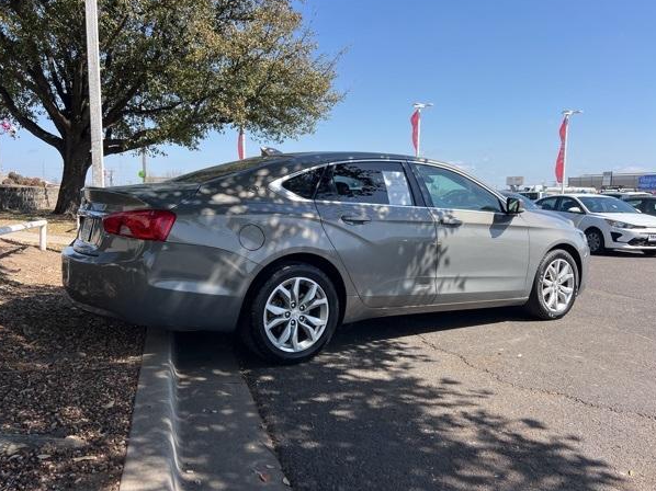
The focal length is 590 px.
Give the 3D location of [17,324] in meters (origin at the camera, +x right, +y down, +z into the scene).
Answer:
(-2.53, 0.65, 4.78)

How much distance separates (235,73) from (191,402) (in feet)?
43.3

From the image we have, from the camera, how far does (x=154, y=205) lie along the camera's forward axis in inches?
163

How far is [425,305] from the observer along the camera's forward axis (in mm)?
5294

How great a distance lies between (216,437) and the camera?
132 inches

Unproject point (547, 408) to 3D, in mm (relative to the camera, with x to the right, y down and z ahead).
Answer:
(1461, 1083, 3958)

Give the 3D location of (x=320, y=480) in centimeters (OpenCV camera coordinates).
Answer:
(-4, 118, 296)

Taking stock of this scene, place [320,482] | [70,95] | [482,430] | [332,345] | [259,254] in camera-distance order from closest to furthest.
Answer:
[320,482] → [482,430] → [259,254] → [332,345] → [70,95]

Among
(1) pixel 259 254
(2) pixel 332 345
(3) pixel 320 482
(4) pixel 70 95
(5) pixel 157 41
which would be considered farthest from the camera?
(4) pixel 70 95

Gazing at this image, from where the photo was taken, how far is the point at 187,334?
17.6ft

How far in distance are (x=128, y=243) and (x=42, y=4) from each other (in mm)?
12329

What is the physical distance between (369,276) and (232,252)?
4.02ft

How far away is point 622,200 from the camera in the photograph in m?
17.0

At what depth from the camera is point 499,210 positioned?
5.80m

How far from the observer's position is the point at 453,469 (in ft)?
10.2

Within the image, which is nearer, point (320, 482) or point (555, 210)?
point (320, 482)

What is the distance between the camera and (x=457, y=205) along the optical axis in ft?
18.3

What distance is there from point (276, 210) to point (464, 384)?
1893mm

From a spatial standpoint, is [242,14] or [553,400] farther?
[242,14]

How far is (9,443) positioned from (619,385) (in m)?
4.03

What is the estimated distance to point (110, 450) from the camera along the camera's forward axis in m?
2.85

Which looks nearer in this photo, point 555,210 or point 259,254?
point 259,254

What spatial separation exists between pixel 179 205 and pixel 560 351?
3.49 metres
